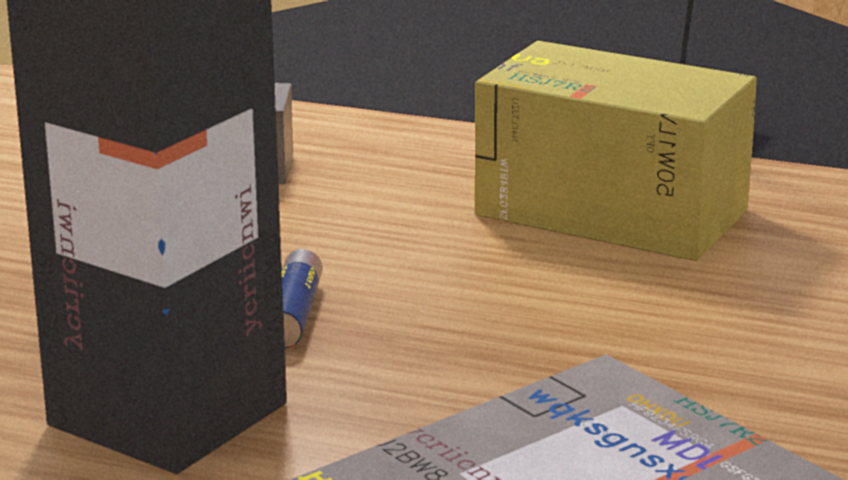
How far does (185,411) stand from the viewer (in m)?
0.777

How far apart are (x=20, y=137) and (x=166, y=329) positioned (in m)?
0.092

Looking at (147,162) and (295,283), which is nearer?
(147,162)

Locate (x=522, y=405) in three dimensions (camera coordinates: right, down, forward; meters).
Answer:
(0.039, 0.065, 0.790)

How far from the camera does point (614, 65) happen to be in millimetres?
1000

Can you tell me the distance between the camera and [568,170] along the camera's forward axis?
3.196 feet

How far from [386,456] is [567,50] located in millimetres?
331

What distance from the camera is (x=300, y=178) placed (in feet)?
3.464

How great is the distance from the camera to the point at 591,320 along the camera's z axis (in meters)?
0.903

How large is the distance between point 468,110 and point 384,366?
1.026 feet

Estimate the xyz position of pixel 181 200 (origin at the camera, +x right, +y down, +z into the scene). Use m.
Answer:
(-0.089, -0.015, 0.745)

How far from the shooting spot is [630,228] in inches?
38.16

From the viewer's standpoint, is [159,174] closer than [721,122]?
Yes

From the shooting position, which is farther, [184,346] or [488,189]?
[488,189]

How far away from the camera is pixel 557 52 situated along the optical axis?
1.018 m

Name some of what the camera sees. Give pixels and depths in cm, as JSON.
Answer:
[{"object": "battery", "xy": [299, 291], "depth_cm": 89.3}]

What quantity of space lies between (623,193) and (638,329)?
93 millimetres

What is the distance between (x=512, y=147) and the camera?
985 millimetres
